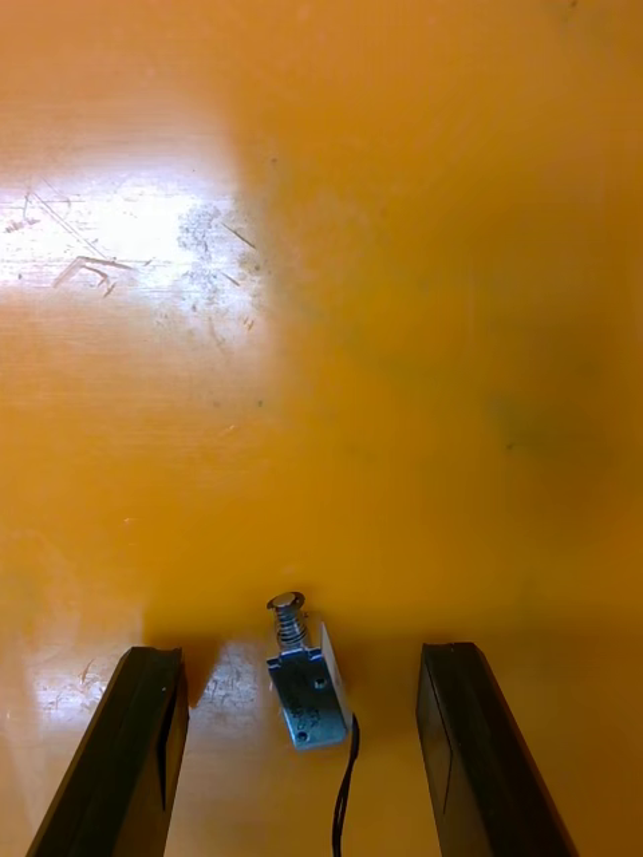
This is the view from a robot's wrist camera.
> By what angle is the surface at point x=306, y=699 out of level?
1°
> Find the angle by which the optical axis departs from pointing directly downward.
13°
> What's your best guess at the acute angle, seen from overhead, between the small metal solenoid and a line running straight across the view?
74°
